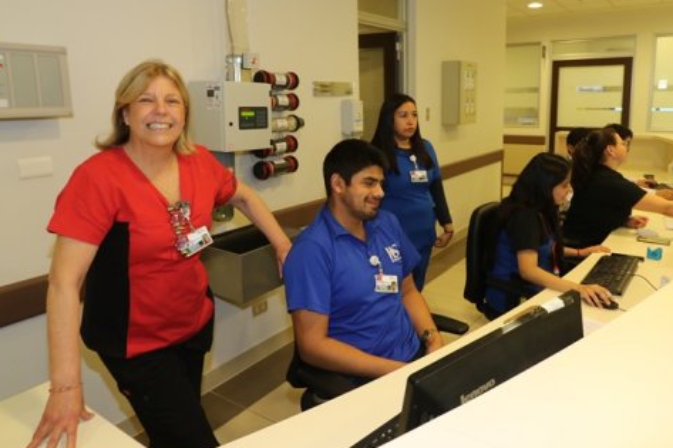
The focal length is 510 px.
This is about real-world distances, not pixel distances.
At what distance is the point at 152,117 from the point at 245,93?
3.70ft

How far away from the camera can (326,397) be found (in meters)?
1.58

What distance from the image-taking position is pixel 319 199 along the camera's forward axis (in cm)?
338

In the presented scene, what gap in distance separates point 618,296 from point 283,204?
1.90 metres

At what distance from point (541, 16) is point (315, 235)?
7352 mm

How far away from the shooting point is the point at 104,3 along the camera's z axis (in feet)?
7.08

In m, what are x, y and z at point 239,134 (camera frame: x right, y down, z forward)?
(-0.48, -0.46, 2.60)

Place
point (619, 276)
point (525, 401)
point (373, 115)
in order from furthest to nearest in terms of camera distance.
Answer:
point (373, 115), point (619, 276), point (525, 401)

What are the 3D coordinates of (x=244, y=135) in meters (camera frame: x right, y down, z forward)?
(-0.46, -0.46, 2.62)

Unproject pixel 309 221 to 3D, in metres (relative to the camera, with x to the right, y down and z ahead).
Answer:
(-0.16, -0.03, 3.30)

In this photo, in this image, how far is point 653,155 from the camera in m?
5.66

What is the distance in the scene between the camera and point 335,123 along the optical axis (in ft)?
11.3

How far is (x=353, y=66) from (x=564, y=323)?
288 centimetres

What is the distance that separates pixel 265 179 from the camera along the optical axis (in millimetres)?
2961

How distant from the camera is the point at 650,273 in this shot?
2216mm

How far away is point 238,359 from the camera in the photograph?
9.88 ft

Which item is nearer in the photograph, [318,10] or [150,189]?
[150,189]

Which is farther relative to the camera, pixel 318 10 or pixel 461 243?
pixel 461 243

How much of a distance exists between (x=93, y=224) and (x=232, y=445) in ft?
2.17

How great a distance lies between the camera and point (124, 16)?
224 cm

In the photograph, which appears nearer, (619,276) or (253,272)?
(619,276)

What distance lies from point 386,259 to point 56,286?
3.17ft

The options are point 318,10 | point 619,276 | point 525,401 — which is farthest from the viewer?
point 318,10
